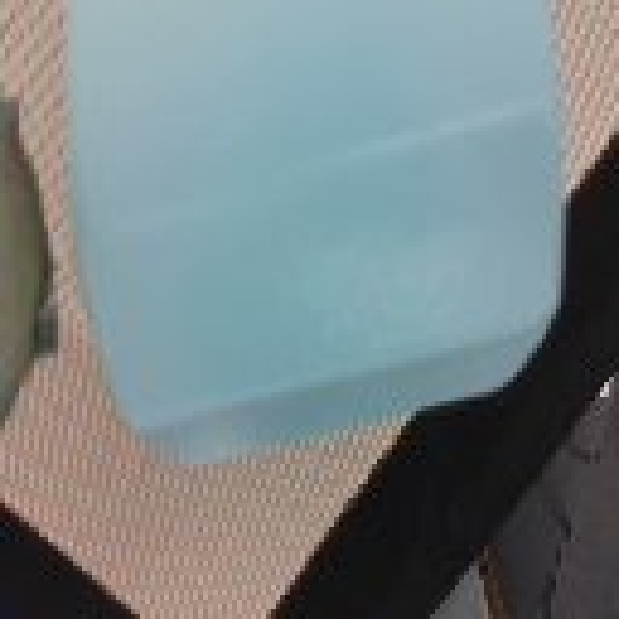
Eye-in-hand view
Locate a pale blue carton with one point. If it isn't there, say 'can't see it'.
(326, 205)
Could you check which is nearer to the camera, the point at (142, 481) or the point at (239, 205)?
the point at (239, 205)
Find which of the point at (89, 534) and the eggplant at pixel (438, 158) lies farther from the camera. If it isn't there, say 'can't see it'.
can't see it
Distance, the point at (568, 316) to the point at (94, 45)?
~10.4cm
